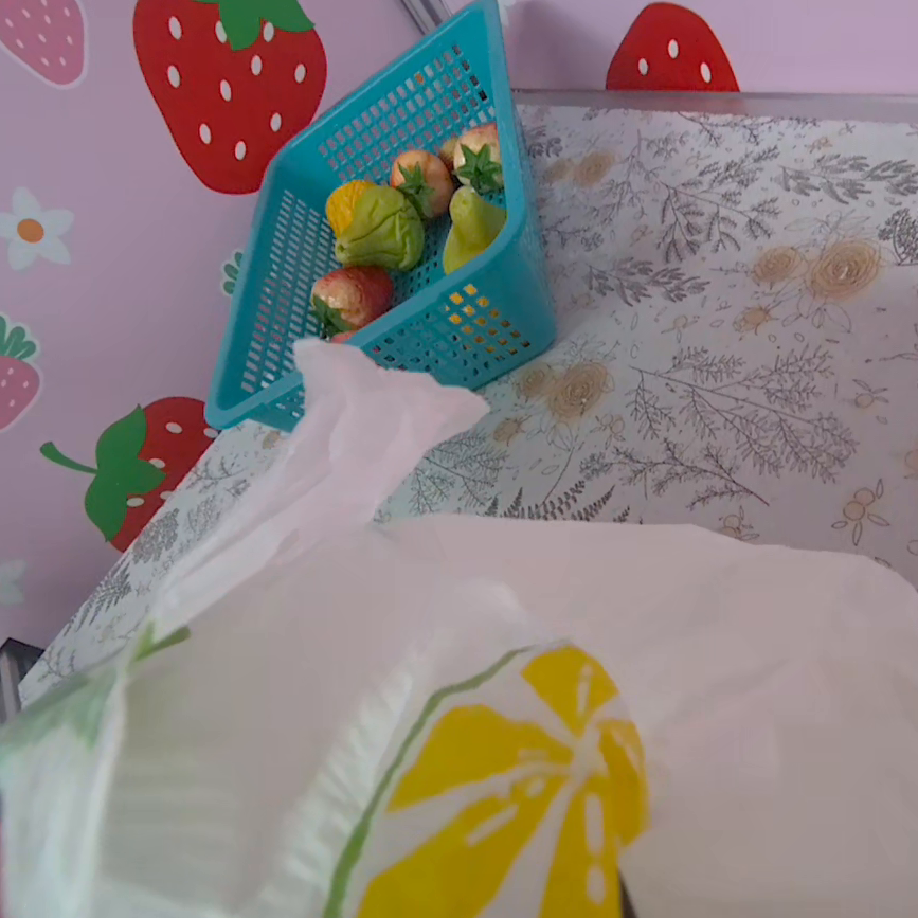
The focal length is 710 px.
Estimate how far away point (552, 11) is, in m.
0.65
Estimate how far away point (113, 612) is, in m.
0.63
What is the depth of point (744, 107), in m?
0.54
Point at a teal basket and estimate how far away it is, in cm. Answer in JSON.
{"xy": [467, 326], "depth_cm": 46.2}
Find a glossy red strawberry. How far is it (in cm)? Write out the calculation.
Location: (227, 43)
Opposite edges: (155, 100), (296, 2)
Size in the image = √((296 − 155)² + (100 − 2)²) = 172 px
True size ≈ 16.1 cm
Depth = focal length × true size ÷ size in the image = 710 × 16.1 ÷ 172 = 66.5 cm
